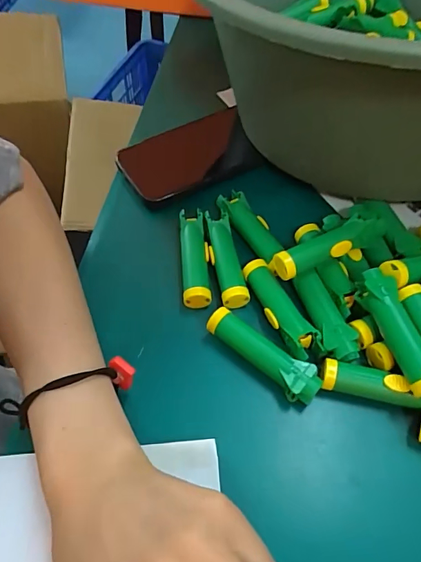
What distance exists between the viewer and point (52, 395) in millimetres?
218

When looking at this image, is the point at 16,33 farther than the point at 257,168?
Yes

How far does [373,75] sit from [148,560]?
0.815 ft

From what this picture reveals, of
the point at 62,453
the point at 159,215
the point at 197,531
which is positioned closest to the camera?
the point at 197,531

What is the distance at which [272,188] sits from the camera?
1.230ft

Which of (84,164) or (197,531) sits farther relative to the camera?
(84,164)

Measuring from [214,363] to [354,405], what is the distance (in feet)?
0.309

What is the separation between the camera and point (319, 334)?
26.5 centimetres

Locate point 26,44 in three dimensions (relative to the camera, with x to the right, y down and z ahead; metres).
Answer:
(-0.369, -0.473, 0.863)

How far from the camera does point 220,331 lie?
0.279 metres

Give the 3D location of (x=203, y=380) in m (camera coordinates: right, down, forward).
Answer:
(-0.005, 0.070, 0.291)

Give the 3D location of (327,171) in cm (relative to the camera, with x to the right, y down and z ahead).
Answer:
(10.7, -9.9, 38.7)

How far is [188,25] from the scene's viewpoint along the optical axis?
0.551 meters

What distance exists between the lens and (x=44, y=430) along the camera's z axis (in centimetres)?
21.0

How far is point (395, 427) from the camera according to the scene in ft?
0.833

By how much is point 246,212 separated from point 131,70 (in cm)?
117.9

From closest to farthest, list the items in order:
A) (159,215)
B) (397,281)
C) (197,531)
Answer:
(197,531), (397,281), (159,215)

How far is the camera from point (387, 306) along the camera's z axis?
25.7 cm

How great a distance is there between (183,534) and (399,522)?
0.144 meters

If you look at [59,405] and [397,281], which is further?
[397,281]

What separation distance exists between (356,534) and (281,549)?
4.4 centimetres

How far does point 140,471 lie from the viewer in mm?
200

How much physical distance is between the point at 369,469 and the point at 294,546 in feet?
0.209
